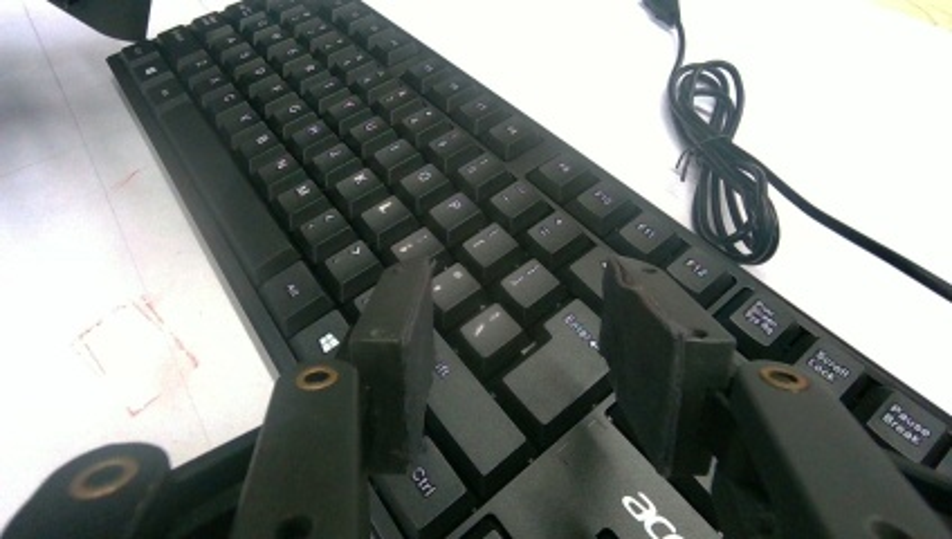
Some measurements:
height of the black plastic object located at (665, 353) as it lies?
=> Roughly 6.4cm
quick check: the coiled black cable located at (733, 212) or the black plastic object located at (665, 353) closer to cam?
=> The black plastic object
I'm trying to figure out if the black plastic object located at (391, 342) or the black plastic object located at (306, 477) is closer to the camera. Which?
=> The black plastic object located at (306, 477)
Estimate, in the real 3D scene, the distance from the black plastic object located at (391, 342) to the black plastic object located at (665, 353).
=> Roughly 5.1cm
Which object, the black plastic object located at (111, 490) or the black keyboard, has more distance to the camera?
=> The black keyboard
